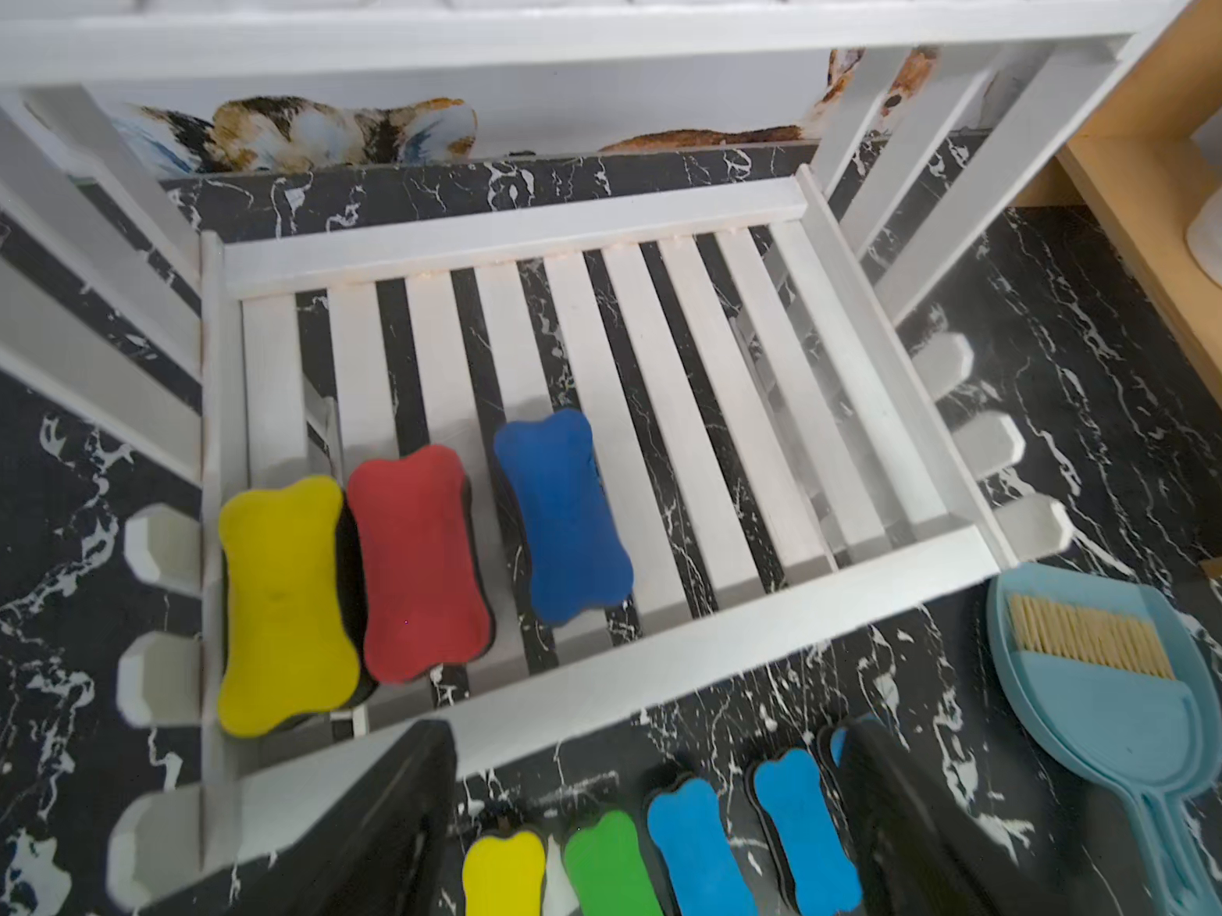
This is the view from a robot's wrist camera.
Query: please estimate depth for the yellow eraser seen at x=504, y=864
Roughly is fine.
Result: 0.25m
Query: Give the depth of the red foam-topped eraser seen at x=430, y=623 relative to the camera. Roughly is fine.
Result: 0.16m
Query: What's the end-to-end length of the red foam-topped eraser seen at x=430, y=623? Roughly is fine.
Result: 0.07m
